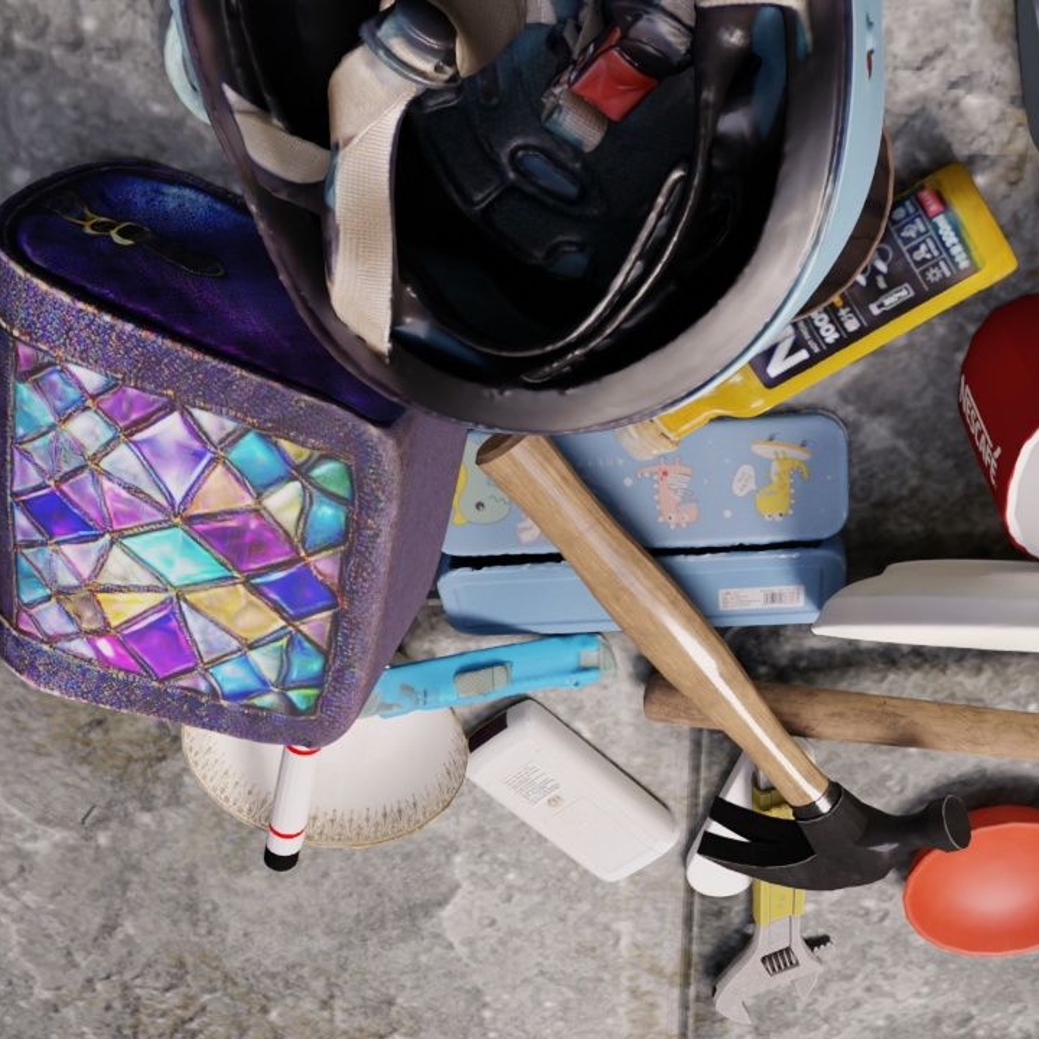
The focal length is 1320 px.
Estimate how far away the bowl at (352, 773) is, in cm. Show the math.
Edge pixels: (190, 771), (467, 751)
Real size: about 14.8 cm
Size in pixels = sqrt((467 - 190)^2 + (771 - 751)^2) = 278 px
Depth = focal length * real size / size in pixels = 1320 * 14.8 / 278 = 70.3 cm
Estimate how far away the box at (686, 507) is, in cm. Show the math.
Edge pixels: (448, 533), (847, 514)
Real size: about 19.8 cm
Size in pixels = sqrt((847 - 448)^2 + (533 - 514)^2) = 399 px
Depth = focal length * real size / size in pixels = 1320 * 19.8 / 399 = 65.5 cm
